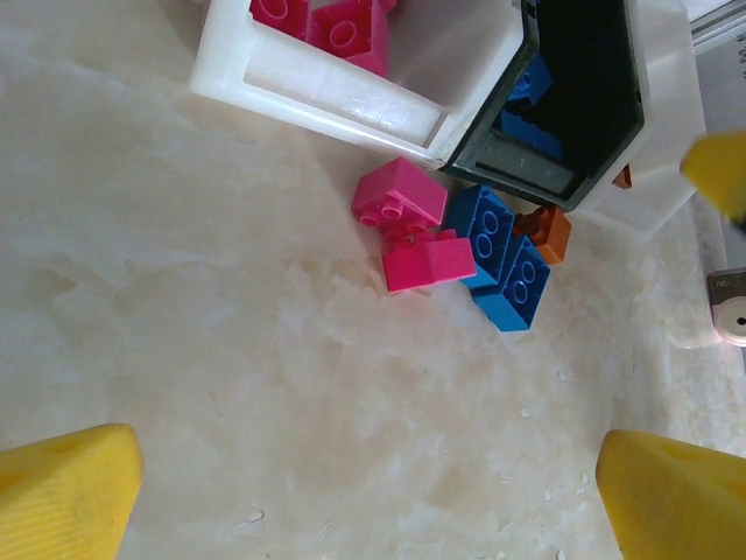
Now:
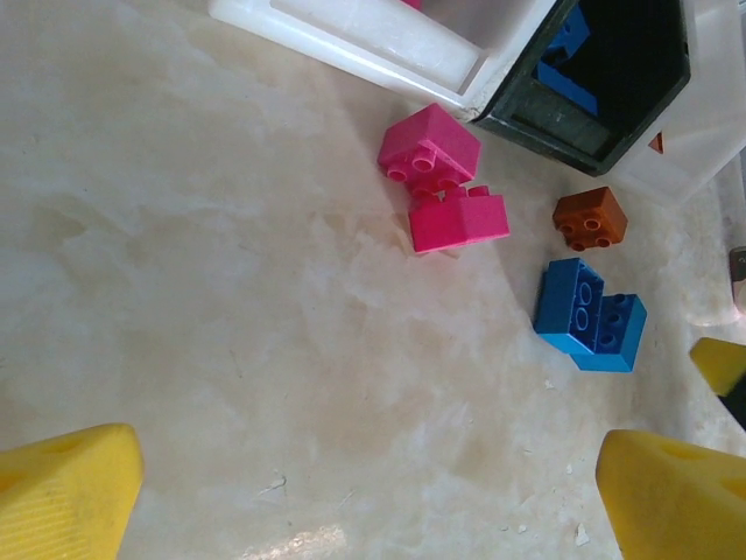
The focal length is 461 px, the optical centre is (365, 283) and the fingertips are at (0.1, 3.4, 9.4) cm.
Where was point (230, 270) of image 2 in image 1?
[210, 316]
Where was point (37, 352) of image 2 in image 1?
[29, 400]
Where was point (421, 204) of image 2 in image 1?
[393, 247]
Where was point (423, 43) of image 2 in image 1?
[388, 105]
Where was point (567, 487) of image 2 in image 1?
[546, 513]
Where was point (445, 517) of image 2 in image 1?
[422, 546]
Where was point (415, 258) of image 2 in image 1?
[389, 297]
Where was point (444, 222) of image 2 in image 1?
[414, 264]
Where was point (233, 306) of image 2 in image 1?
[213, 350]
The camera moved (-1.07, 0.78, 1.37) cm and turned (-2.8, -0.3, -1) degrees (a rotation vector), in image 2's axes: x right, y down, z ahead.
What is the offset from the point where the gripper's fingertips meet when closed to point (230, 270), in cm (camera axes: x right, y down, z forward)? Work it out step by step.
In image 1: (210, 316)
Lens distortion: small
Corrected for the turn = (210, 316) rotated by (2.8, 0.3, 1) degrees = (213, 291)
Shift in y = 291 − 270 = 21 px
Pixels from centre = 291 − 283 = 8 px
Depth = (focal length × move down − pixels from centre × move ahead) / shift = (461 × 0.78 − 8 × 1.37) / 21 = (359.58 − 10.96) / 21 = 348.62 / 21 = 16.6 cm
Right of the camera = (x − centre x) × depth / focal length = (230 − 365) × 16.6 / 461 = -4.9 cm
Down from the camera = (y − centre y) × depth / focal length = (270 − 283) × 16.6 / 461 = -0.5 cm
Offset = (right, down, depth) − fingertips = (-4.9, -0.5, 16.6) − (0.1, 3.4, 9.4) = (-5.0, -3.9, 7.2) cm
Between the fingers? no
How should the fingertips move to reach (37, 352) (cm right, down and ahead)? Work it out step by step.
In image 1: (29, 400)
Lens distortion: small
Corrected for the turn = (29, 400) rotated by (2.8, 0.3, 1) degrees = (34, 370)
Shift in y = 370 − 352 = 18 px
Pixels from centre = 370 − 283 = 87 px
Depth = (focal length × move down − pixels from centre × move ahead) / shift = (461 × 0.78 − 87 × 1.37) / 18 = (359.58 − 119.19) / 18 = 240.39 / 18 = 13.4 cm
Right of the camera ≈ -9.7 cm
Down from the camera ≈ 2.0 cm
Offset = (right, down, depth) − fingertips = (-9.7, 2.0, 13.4) − (0.1, 3.4, 9.4) = (-9.8, -1.4, 4.0) cm
Between the fingers? no
